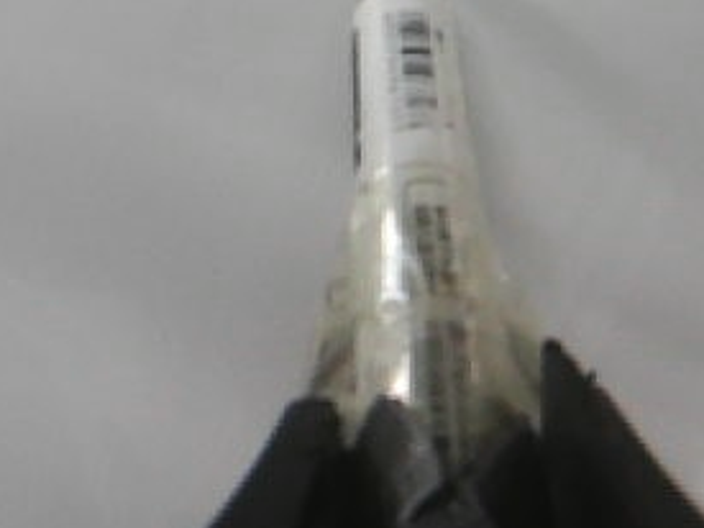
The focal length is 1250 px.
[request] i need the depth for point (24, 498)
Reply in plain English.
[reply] Measured from the camera, point (24, 498) is 0.304 m away.
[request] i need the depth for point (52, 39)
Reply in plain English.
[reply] Measured from the camera, point (52, 39) is 0.256 m away.
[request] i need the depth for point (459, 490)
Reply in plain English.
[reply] Measured from the camera, point (459, 490) is 0.106 m away.
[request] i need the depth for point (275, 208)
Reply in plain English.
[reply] Measured from the camera, point (275, 208) is 0.241 m away.
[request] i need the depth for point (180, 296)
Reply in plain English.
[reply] Measured from the camera, point (180, 296) is 0.252 m away.
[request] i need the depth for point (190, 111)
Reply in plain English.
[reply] Measured from the camera, point (190, 111) is 0.245 m away.
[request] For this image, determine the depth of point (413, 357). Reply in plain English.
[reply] Point (413, 357) appears at a camera distance of 0.116 m.
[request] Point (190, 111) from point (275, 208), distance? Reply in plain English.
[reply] A straight line from point (190, 111) to point (275, 208) would be 0.026 m long.
